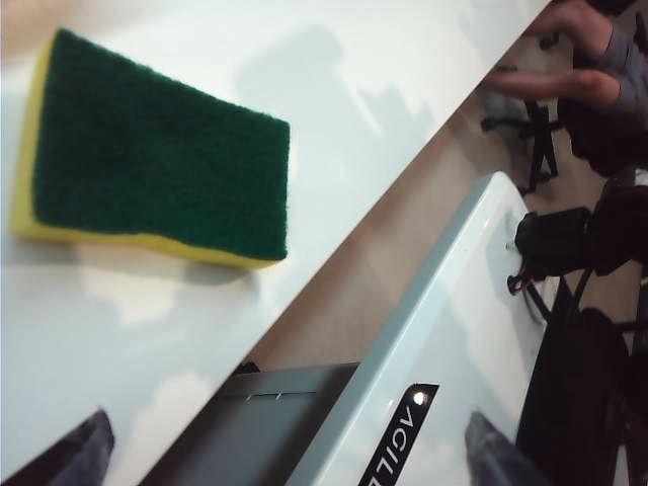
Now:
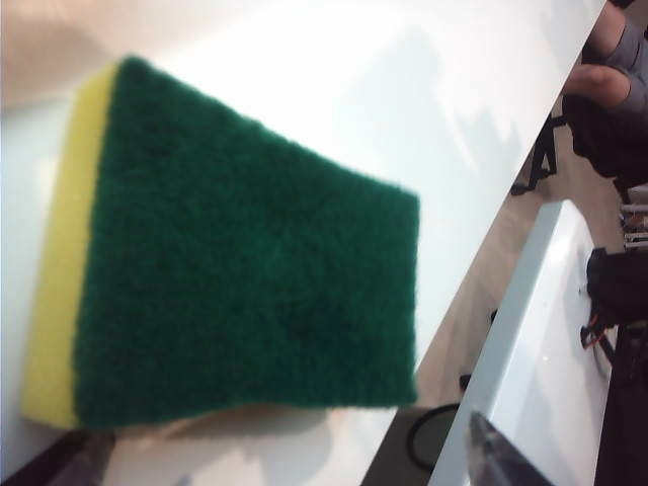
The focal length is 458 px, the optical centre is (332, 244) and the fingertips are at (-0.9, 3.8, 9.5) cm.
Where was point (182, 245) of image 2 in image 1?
[95, 135]
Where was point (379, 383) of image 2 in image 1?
[253, 241]
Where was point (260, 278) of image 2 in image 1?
[157, 165]
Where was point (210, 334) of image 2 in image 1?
[117, 189]
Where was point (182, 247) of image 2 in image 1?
[95, 136]
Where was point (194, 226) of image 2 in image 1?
[104, 126]
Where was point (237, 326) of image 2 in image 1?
[138, 189]
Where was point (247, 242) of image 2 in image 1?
[146, 142]
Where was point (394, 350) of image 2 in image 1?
[266, 222]
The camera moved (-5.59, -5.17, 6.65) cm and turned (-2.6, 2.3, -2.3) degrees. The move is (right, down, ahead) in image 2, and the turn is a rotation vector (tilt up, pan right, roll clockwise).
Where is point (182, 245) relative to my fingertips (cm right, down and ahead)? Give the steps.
Match in image 1: (95, 135)
Lens distortion: small
Without the rotation = (95, 135) rotated by (2.6, -2.3, 2.3) degrees = (73, 100)
Shift in y = 100 - 245 = -145 px
Pixels from centre = 100 - 244 = -144 px
Depth = (focal length * move down - pixels from centre * move ahead) / shift = (458 * (-5.17) - (-144) * 6.65) / (-145) = (-2367.86 - (-957.6)) / (-145) = -1410.26 / (-145) = 9.7 cm
Right of the camera = (x - centre x) * depth / focal length = (182 - 332) * 9.7 / 458 = -3.2 cm
Down from the camera = (y - centre y) * depth / focal length = (245 - 244) * 9.7 / 458 = 0.0 cm
Offset = (right, down, depth) - fingertips = (-3.2, 0.0, 9.7) - (-0.9, 3.8, 9.5) = (-2.3, -3.8, 0.2) cm
Between the fingers? no
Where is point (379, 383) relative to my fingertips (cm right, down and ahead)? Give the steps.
Match in image 1: (253, 241)
Lens distortion: small
Without the rotation = (253, 241) rotated by (2.6, -2.3, 2.3) degrees = (234, 217)
Shift in y = 217 - 383 = -166 px
Pixels from centre = 217 - 244 = -27 px
Depth = (focal length * move down - pixels from centre * move ahead) / shift = (458 * (-5.17) - (-27) * 6.65) / (-166) = (-2367.86 - (-179.55)) / (-166) = -2188.31 / (-166) = 13.2 cm
Right of the camera = (x - centre x) * depth / focal length = (379 - 332) * 13.2 / 458 = 1.4 cm
Down from the camera = (y - centre y) * depth / focal length = (383 - 244) * 13.2 / 458 = 4.0 cm
Offset = (right, down, depth) - fingertips = (1.4, 4.0, 13.2) - (-0.9, 3.8, 9.5) = (2.3, 0.2, 3.7) cm
Between the fingers? no
